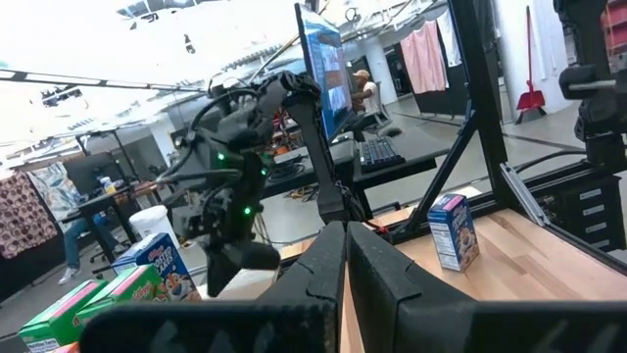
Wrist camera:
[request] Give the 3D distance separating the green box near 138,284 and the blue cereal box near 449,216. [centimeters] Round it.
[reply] ~47 cm
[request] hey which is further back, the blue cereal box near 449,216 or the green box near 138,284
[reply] The blue cereal box is further.
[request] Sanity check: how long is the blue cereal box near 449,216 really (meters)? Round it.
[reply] 0.14 m, roughly.
